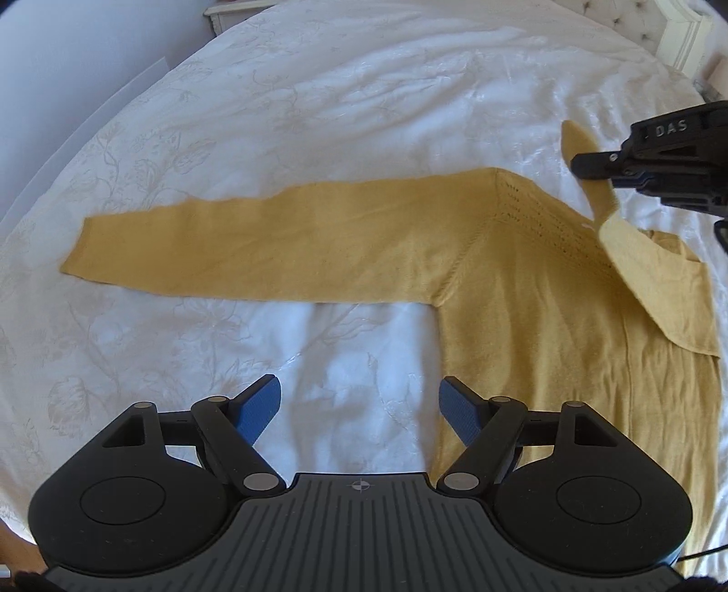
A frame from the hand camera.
Input: Give the pixel coordinates of a mustard-yellow knitted sweater.
Output: (536, 318)
Input: Tell me how far into the scene the white embroidered bedspread at pixel (318, 113) sits, measured from the camera. [inches] A rough figure will do. Write numbers in words.
Output: Sixteen inches.
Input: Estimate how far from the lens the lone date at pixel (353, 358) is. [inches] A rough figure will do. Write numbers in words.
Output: No lone date in this image.
